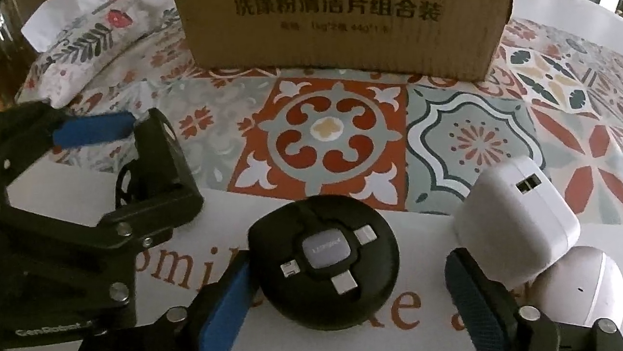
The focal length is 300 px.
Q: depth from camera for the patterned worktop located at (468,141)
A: Approx. 16.7 centimeters.
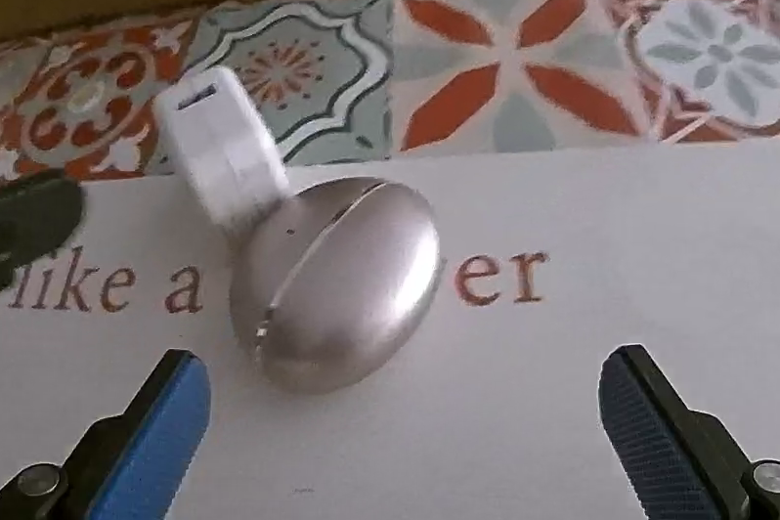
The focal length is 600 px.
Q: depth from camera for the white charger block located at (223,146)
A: Approx. 15.1 centimeters.
